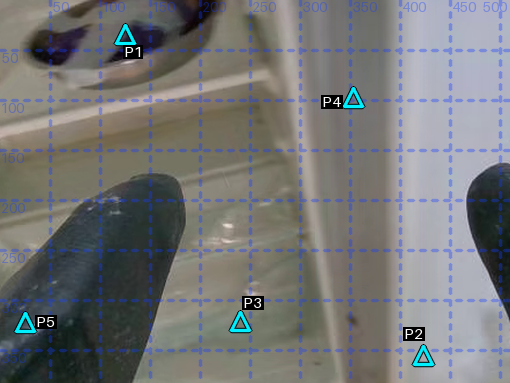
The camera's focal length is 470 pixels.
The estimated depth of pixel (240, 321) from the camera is 59.6 centimeters.
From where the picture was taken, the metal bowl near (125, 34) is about 34.6 centimeters away.
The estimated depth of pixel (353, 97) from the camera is 22.5 centimeters.
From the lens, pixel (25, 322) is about 5.9 centimeters away.
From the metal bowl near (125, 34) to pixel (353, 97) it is 19.9 centimeters.
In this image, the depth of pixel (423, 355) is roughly 33.9 centimeters.
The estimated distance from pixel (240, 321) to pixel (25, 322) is 55.7 centimeters.
